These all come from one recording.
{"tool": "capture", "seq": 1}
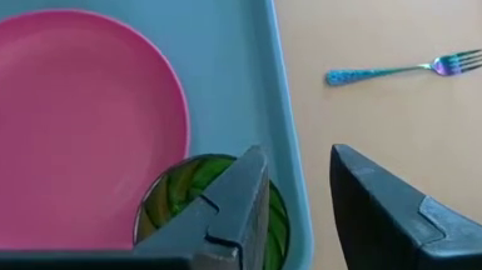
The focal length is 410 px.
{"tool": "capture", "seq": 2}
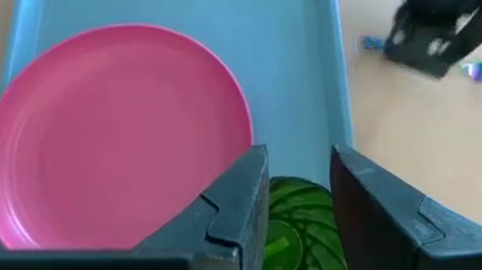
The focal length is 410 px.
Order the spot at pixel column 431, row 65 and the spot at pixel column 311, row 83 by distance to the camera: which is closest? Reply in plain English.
The spot at pixel column 431, row 65, it seems.
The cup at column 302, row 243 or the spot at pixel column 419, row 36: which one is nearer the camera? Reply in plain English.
Should be the spot at pixel column 419, row 36.
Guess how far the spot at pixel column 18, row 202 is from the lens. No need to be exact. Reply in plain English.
About 39 cm.
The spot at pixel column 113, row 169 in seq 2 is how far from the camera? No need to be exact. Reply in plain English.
Looks like 41 cm.
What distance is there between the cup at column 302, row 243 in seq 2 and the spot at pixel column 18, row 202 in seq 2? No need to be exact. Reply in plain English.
About 26 cm apart.
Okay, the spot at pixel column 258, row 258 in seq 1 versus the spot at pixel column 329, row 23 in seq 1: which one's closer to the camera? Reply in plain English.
The spot at pixel column 258, row 258 in seq 1, it seems.
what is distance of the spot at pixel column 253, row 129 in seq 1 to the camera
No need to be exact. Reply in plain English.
That's 41 cm.
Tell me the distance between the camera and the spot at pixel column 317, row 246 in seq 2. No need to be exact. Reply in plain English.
Depth: 38 cm.
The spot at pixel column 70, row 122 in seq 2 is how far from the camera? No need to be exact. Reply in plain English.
42 cm from the camera.
